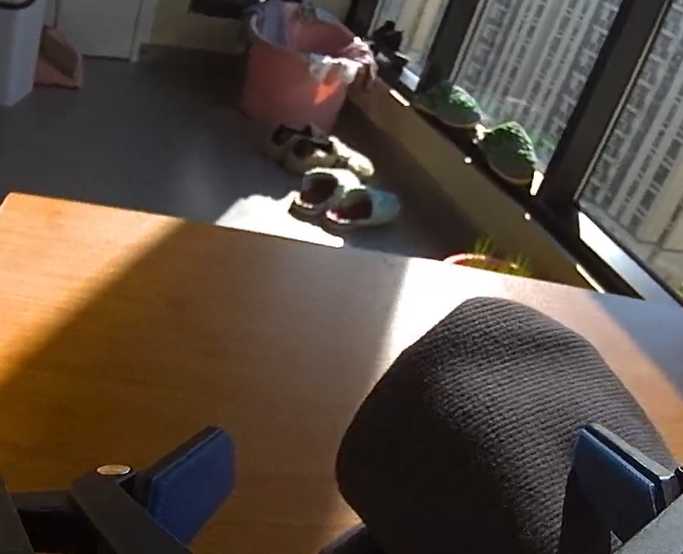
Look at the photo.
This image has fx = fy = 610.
| which nearer the white bin at pixel [8, 33] vs the wooden table at pixel [114, 322] | wooden table |
| distance from camera to the pink bucket at pixel [301, 78] (feet) | 6.2 |
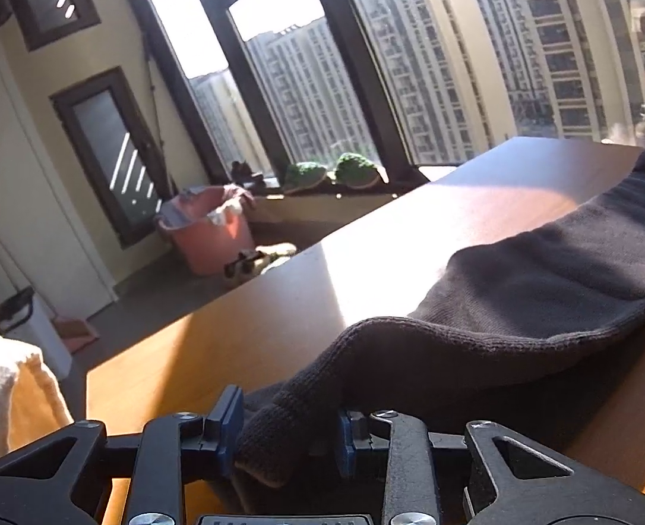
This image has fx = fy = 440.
| which nearer pixel [41, 171] vs pixel [268, 16] | pixel [268, 16] |
| distance from camera to pixel [133, 250] (feet) | 7.9 |
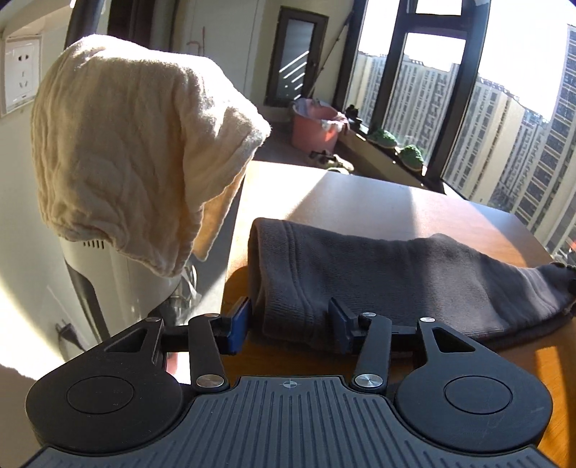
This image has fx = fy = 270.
| which nearer the grey garment at pixel [378, 280] vs pixel [392, 87] | grey garment at pixel [378, 280] |
| distance from camera to pixel [114, 209] (feet) | 0.5 |
